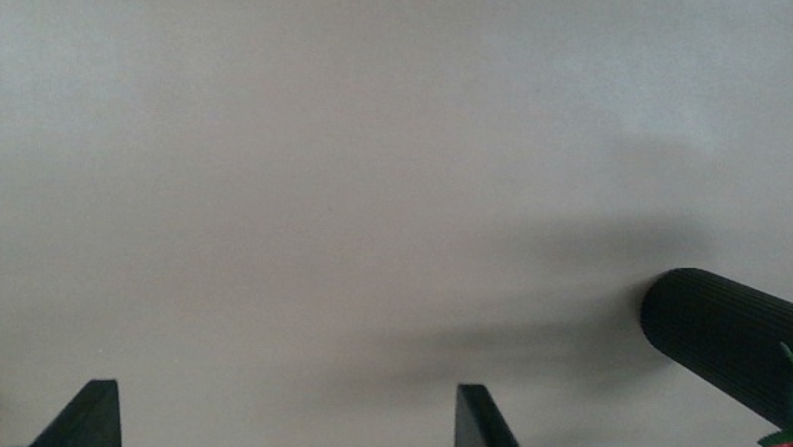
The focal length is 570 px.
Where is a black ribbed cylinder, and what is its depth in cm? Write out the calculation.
Position in the image: (713, 324)
Edges: (709, 381), (765, 293)
Apparent span = √((765 - 709)² + (381 - 293)²) = 104 px
Physical span ≈ 8.8 cm
Distance = focal length · physical span / apparent span = 570 · 8.8 / 104 = 48.2 cm
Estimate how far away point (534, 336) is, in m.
0.59
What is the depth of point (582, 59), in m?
0.56
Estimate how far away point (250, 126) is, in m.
0.55
